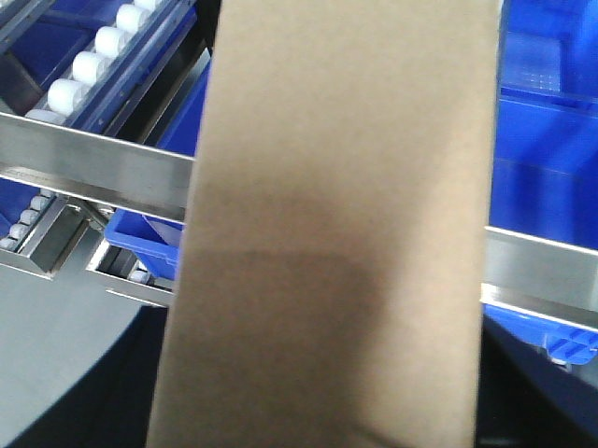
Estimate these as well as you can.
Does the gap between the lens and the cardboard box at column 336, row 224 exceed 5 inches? no
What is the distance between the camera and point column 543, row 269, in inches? 11.5 inches
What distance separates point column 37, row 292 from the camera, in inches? 50.2 inches
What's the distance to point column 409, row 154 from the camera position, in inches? 3.1 inches
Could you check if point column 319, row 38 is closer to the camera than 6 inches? yes
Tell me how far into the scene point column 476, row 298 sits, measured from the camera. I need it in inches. 3.1 inches
